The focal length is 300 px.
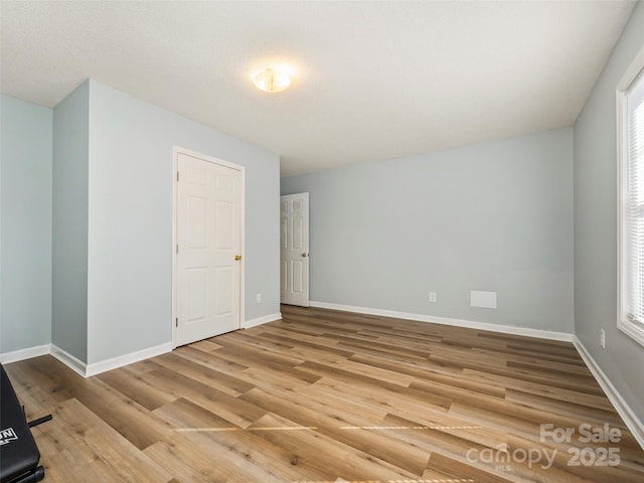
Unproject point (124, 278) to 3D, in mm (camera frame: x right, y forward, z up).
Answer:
(-1851, 2805, -344)

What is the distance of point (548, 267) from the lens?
12.1ft

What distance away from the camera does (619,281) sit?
2033 mm

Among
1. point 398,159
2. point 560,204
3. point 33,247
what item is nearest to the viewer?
point 33,247

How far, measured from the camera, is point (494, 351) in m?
3.18

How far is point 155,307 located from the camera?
306 cm

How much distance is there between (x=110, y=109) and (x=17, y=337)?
2382 mm

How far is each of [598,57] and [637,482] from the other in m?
2.71

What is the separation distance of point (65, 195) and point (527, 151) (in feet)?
17.2

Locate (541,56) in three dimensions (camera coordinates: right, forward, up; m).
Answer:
(1.65, 2.25, 1.38)

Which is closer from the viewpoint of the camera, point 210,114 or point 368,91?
point 368,91

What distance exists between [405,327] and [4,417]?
385 centimetres

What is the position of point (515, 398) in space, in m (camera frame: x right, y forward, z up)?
(1.40, 2.17, -1.14)

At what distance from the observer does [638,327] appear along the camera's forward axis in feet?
5.82

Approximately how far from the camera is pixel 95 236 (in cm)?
262

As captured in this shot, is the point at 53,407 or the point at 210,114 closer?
the point at 53,407

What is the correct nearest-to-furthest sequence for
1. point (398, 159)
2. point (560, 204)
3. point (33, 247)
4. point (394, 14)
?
1. point (394, 14)
2. point (33, 247)
3. point (560, 204)
4. point (398, 159)

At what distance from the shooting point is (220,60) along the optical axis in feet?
7.60

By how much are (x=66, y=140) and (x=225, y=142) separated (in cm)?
159

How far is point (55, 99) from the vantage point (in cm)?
295

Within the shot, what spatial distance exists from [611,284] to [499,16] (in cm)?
205

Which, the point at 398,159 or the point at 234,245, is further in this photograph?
the point at 398,159

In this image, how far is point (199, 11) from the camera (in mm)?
1835
